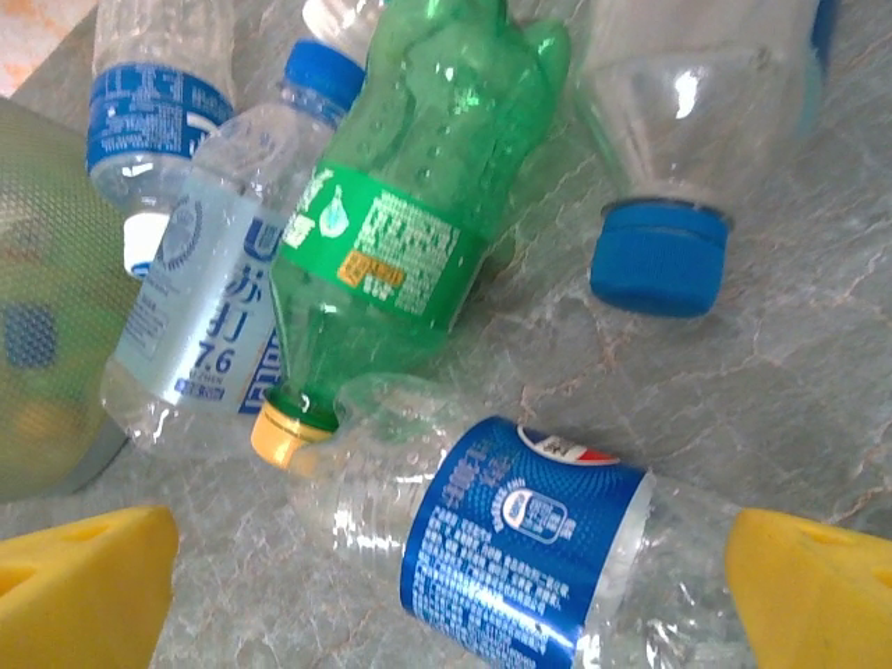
The blue label at x=530, y=537 is on the left or the right of the end effector? -> Right.
gripper cam: up or down to line up with the blue label at x=530, y=537? -> Down.
Project the fingertip-to-blue label at x=530, y=537 vector onto the approach axis: how long is it? -> Approx. 0.015 m.
